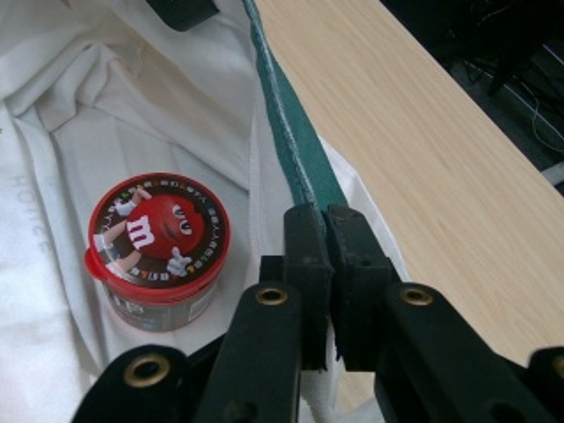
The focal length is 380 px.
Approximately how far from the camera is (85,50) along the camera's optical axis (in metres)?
0.270

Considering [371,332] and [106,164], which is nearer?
[371,332]

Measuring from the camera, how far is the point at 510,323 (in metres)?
0.301

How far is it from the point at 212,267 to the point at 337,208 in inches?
3.56

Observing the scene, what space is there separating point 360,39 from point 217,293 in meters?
0.345

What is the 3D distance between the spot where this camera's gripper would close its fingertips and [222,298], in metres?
0.151

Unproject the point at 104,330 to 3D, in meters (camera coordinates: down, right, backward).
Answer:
(0.067, -0.100, -0.217)

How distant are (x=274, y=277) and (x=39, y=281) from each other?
0.182 m

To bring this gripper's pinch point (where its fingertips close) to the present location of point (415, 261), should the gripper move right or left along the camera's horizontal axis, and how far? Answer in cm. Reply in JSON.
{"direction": "right", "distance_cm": 9.6}

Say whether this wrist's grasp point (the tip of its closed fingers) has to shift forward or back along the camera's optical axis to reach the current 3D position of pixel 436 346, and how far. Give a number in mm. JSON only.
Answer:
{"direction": "back", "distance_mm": 55}

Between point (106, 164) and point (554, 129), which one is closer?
point (106, 164)

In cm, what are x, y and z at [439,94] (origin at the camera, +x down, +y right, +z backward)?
(-13.3, 17.9, -43.0)

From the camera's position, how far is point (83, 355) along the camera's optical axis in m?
0.197

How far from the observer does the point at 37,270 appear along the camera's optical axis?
0.696 feet

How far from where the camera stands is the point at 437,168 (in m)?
0.369

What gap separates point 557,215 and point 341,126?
242 mm

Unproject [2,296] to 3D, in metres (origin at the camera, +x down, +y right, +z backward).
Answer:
(0.045, -0.147, -0.202)

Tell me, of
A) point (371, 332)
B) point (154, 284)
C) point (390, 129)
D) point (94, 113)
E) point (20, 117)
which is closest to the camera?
point (371, 332)

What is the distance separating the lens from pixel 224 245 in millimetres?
187

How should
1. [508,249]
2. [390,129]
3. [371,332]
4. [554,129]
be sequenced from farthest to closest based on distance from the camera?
[554,129] → [390,129] → [508,249] → [371,332]

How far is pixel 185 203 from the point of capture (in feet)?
0.624

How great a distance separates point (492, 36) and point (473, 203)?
52.92 inches

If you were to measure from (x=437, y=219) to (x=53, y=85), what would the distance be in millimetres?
320

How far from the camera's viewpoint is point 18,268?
0.688ft

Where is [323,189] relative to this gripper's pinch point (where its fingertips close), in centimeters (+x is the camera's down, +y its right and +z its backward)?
(-1.3, 0.3, -1.0)

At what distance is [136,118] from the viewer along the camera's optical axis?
0.294 m

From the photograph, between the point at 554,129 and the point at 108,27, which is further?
the point at 554,129
